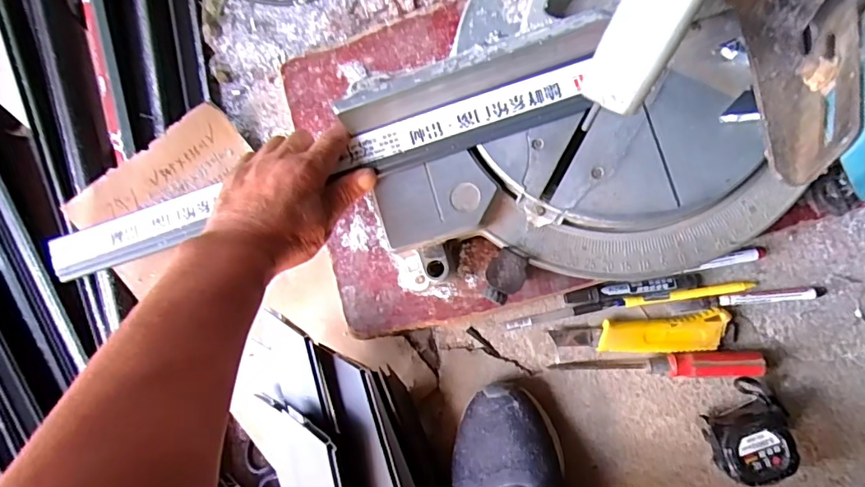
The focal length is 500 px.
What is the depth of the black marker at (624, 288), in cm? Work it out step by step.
Edge pixels: (563, 298), (702, 277)
Real size across the view ≈ 14.1 cm
Size in pixels = √((702 - 563)² + (298 - 277)²) = 141 px
Distance from the camera = focal length · real size / size in pixels = 500 · 14.1 / 141 = 50.0 cm
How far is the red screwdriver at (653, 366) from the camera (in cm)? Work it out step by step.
Edge pixels: (552, 364), (767, 363)
Real size across the view ≈ 21.3 cm
Size in pixels = √((767 - 552)² + (364 - 363)²) = 215 px
Distance from the camera = focal length · real size / size in pixels = 500 · 21.3 / 215 = 49.5 cm
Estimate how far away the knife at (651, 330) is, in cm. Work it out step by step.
Edge pixels: (553, 342), (731, 323)
Real size across the view ≈ 18.0 cm
Size in pixels = √((731 - 553)² + (342 - 323)²) = 179 px
Distance from the camera = focal length · real size / size in pixels = 500 · 18.0 / 179 = 50.3 cm
